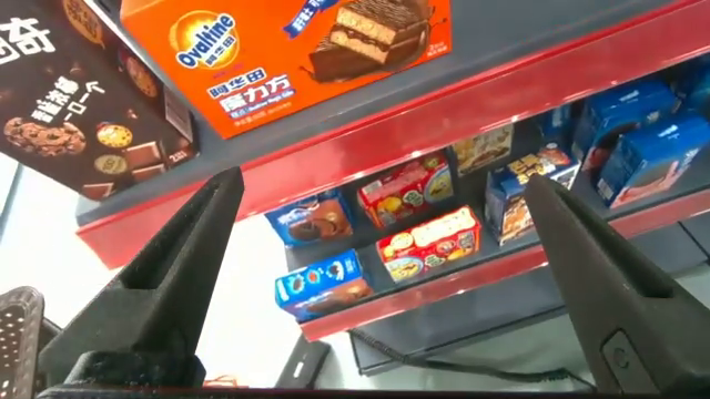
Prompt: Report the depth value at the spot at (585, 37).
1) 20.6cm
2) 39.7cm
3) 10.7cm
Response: 1

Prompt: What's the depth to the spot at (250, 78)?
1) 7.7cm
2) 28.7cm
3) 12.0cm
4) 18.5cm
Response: 4

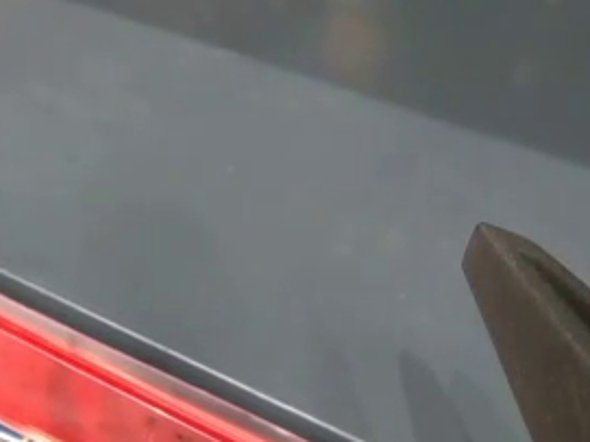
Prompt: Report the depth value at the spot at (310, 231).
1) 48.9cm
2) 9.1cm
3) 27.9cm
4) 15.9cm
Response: 3

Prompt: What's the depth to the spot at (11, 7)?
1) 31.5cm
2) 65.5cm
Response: 1

